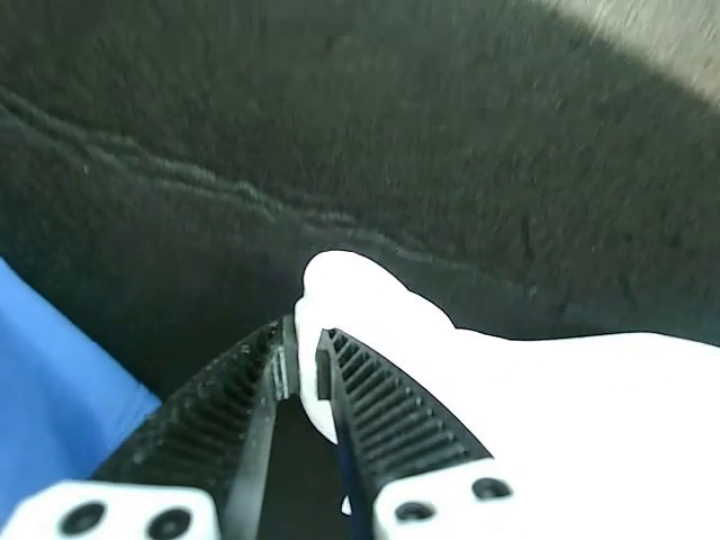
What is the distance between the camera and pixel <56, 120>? The depth is 18.7 cm.
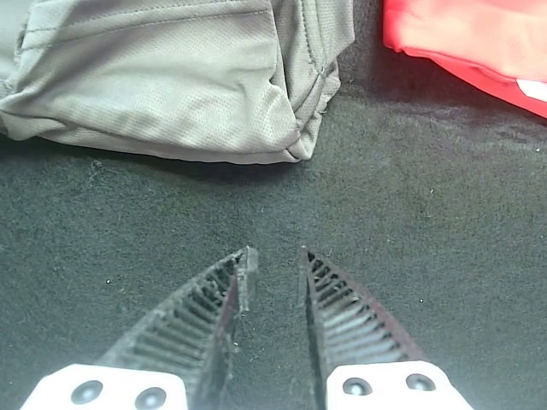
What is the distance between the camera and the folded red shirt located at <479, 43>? The depth is 19.2 cm.
